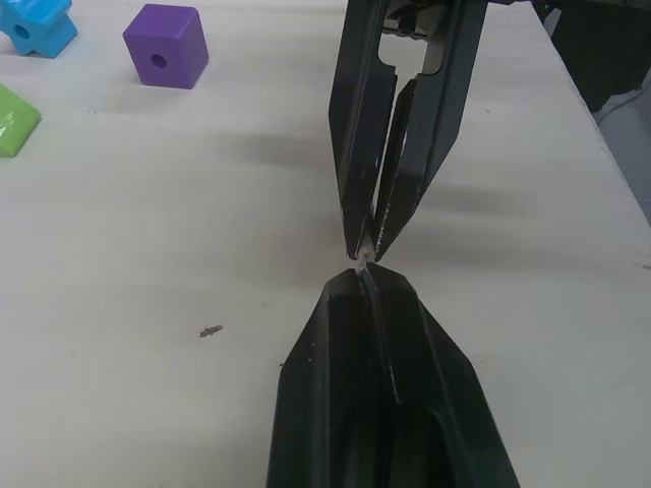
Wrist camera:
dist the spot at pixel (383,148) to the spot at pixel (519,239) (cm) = 7.7
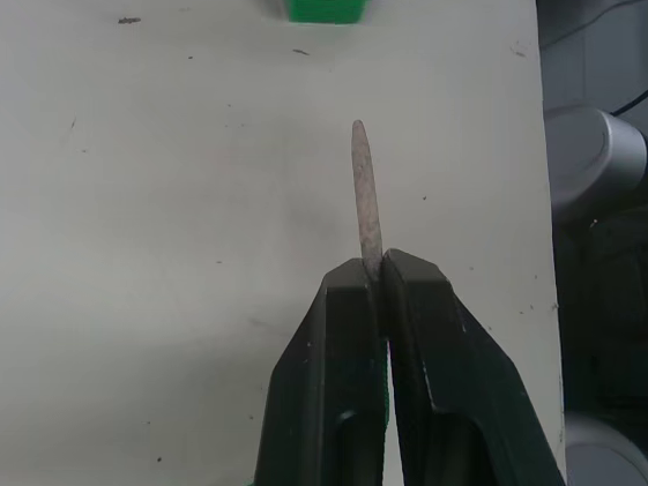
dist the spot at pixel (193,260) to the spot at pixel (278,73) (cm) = 7.5
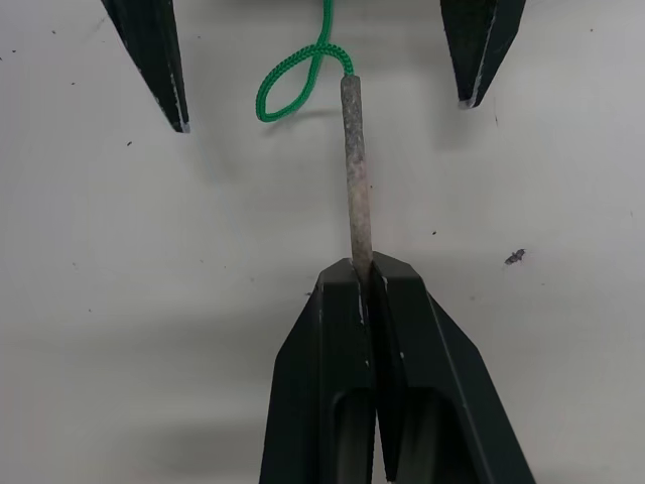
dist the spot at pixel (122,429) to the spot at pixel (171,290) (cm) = 3.7
